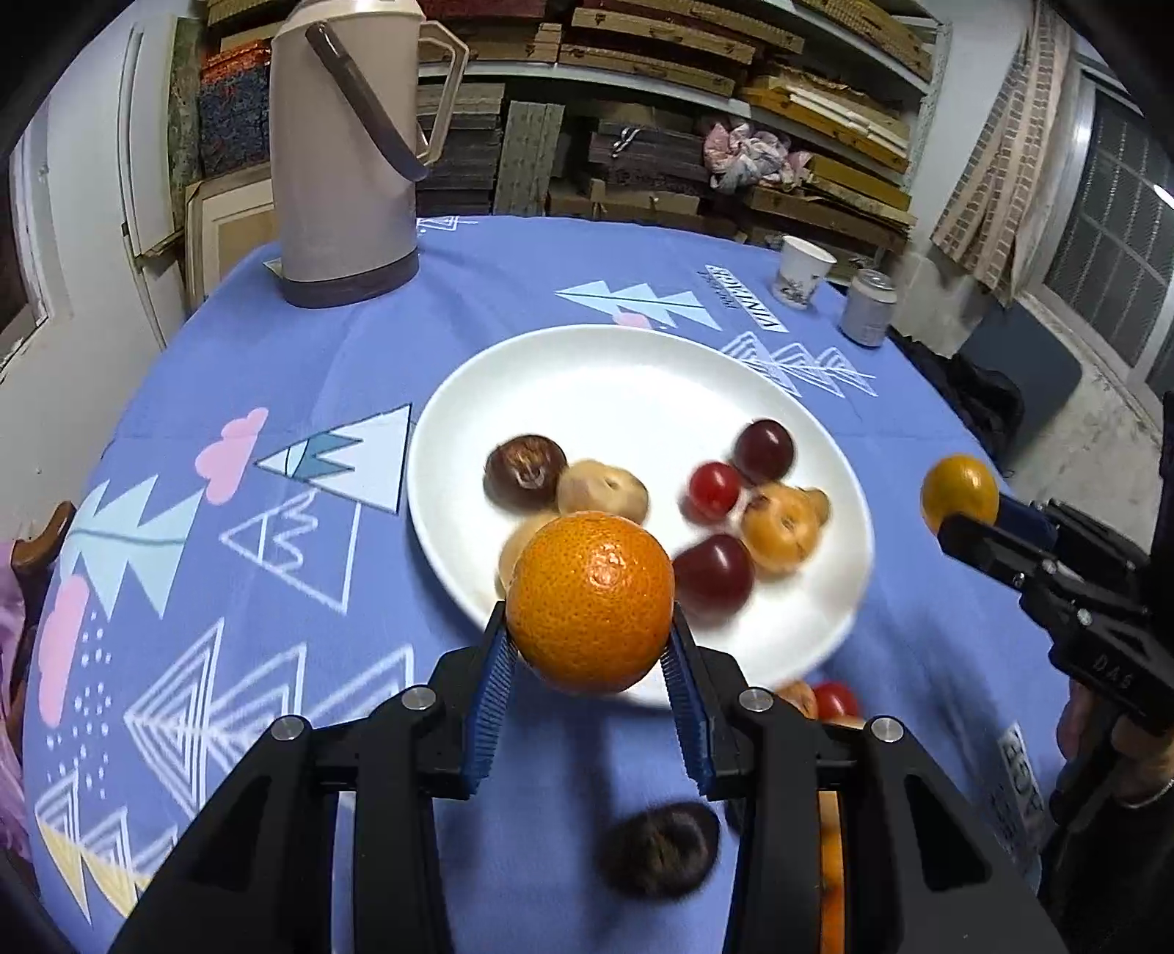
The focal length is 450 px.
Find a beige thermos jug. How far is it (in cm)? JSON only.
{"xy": [348, 147], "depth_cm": 25.4}
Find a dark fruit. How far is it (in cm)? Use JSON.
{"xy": [764, 452], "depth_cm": 24.8}
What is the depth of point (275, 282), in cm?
38.6
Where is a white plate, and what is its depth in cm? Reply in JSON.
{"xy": [658, 405], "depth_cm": 30.5}
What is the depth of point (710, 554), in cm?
18.5
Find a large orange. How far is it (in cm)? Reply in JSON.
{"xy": [588, 604], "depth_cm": 9.4}
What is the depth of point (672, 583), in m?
0.110
